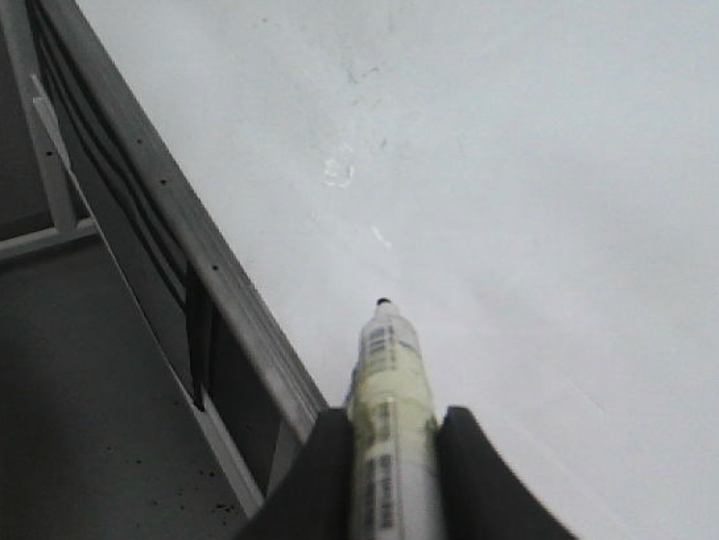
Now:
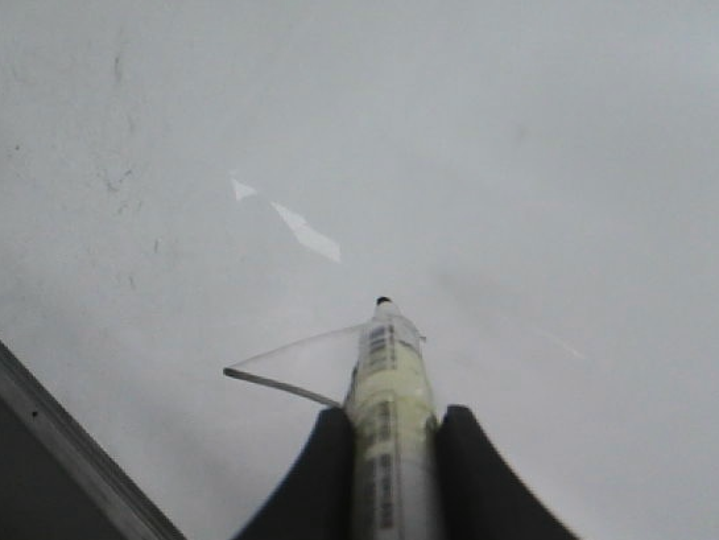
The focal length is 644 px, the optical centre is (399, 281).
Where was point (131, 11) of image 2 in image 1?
out of view
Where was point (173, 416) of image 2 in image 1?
[356, 306]
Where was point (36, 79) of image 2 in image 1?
out of view
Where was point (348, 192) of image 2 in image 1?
[609, 139]
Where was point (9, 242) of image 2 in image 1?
[232, 105]
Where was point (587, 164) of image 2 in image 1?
out of view
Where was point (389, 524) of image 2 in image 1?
on the gripper
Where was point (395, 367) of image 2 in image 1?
moved
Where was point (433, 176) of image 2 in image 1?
[710, 145]
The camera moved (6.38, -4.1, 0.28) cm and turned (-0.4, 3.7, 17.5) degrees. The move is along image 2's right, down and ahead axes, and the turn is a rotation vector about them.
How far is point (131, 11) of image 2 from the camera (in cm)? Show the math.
Same point in image 1: out of view, so can't triangulate
Estimated depth: about 30.4 cm
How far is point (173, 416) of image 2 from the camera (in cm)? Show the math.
Same point in image 1: (356, 306)
Lens distortion: small
Without the rotation = (356, 306) rotated by (0.4, -3.7, -17.5) degrees = (324, 320)
Shift in x = 324 - 173 = 151 px
Pixels from centre = 324 - 399 = -75 px
Depth = (focal length * move right - pixels from centre * move ahead) / shift = (644 * 6.38 - (-75) * 0.28) / 151 = (4108.72 - (-21)) / 151 = 4129.72 / 151 = 27.3 cm
